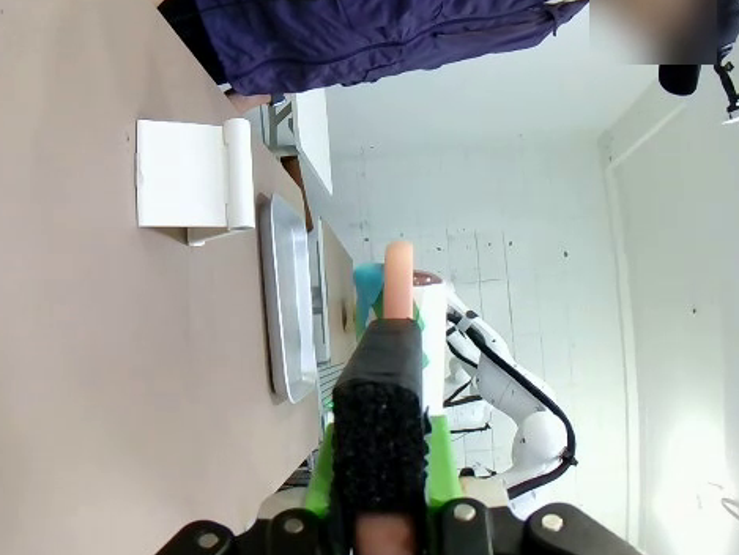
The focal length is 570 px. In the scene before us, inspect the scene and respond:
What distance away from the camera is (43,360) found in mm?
324

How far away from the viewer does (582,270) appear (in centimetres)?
363.2

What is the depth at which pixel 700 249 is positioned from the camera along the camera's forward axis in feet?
8.221

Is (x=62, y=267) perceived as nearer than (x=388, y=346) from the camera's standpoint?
No

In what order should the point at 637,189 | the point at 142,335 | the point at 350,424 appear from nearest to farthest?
1. the point at 350,424
2. the point at 142,335
3. the point at 637,189

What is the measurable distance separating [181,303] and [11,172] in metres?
0.285

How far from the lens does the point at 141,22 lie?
0.498 metres

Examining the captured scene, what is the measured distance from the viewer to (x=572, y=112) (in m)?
3.441

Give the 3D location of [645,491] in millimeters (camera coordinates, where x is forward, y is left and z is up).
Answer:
(3087, -1726, -1311)

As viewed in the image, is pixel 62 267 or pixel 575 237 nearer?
pixel 62 267

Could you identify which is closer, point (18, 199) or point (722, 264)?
point (18, 199)

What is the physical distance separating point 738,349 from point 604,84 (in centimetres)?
177.0

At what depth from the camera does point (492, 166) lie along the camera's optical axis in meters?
3.858

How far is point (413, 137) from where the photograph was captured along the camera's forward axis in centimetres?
391.3

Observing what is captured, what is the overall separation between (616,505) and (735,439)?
1373mm

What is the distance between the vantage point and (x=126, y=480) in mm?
407

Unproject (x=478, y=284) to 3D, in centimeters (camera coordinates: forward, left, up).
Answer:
(375.7, -72.8, -4.4)

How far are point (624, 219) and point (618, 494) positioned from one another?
179.6 cm

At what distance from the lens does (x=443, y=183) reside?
3910mm

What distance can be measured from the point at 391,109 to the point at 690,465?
282.4 cm

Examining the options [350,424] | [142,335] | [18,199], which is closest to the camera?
[350,424]

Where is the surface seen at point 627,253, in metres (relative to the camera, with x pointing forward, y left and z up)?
(3.374, -1.646, 0.170)

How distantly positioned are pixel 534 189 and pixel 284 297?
10.177 ft
